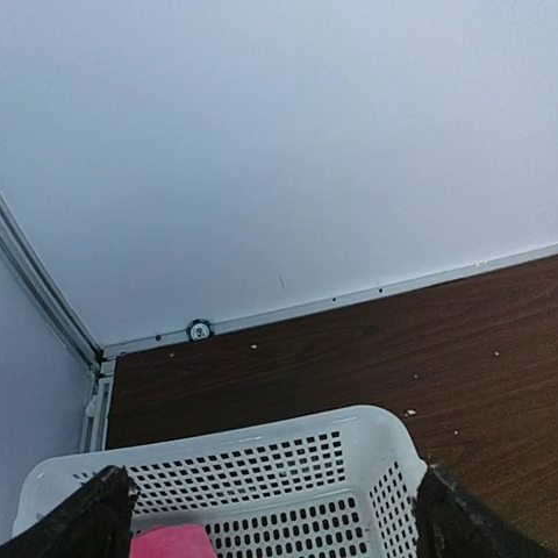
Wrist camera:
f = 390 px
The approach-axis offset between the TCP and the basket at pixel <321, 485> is 17 centimetres.
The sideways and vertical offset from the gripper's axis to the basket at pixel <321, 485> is 5 centimetres to the right and 22 centimetres down.
